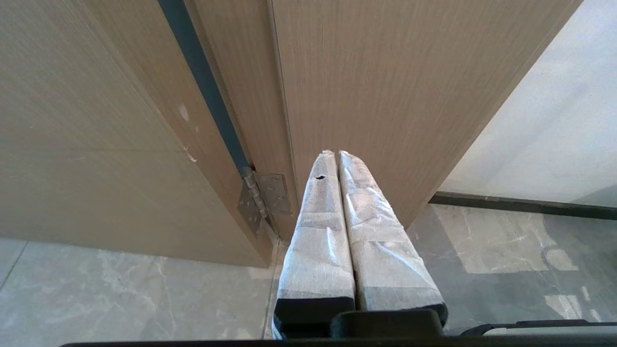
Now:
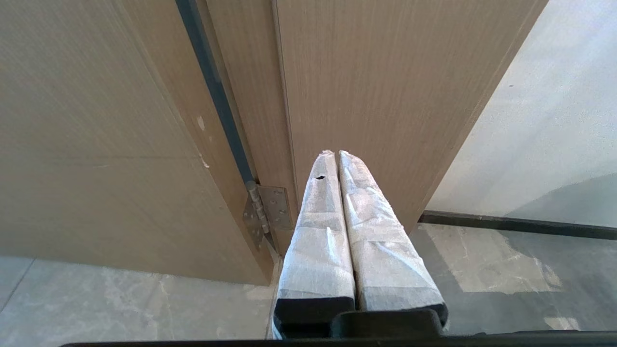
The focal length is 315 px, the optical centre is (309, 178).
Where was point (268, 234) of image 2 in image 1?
[266, 218]
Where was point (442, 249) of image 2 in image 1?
[445, 230]
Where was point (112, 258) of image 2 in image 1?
[105, 241]
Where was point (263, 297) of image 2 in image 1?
[263, 278]
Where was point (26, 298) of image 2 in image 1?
[22, 279]
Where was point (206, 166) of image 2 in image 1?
[193, 160]
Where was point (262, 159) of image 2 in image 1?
[257, 145]
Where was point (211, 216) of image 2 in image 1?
[204, 207]
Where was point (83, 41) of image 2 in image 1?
[24, 18]
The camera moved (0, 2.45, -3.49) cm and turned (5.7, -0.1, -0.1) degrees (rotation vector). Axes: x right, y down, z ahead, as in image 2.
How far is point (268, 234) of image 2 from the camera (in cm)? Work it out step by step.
In image 1: (266, 218)
Lens distortion: small
Corrected for the turn = (266, 218) rotated by (-5.7, 0.1, 0.1) degrees = (266, 250)
Shift in y = 250 - 234 = 16 px
Pixels from centre = 250 - 178 = 72 px
Depth = (focal length * move down - pixels from centre * move ahead) / shift = (315 * 2.45 - 72 * (-3.49)) / 16 = (771.75 - (-251.28)) / 16 = 1023.03 / 16 = 63.9 cm
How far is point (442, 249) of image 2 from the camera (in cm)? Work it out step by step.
In image 1: (445, 230)
Lens distortion: small
Corrected for the turn = (445, 230) rotated by (-5.7, 0.1, 0.1) degrees = (449, 263)
Shift in y = 263 - 249 = 14 px
Pixels from centre = 263 - 178 = 85 px
Depth = (focal length * move down - pixels from centre * move ahead) / shift = (315 * 2.45 - 85 * (-3.49)) / 14 = (771.75 - (-296.65)) / 14 = 1068.4 / 14 = 76.3 cm
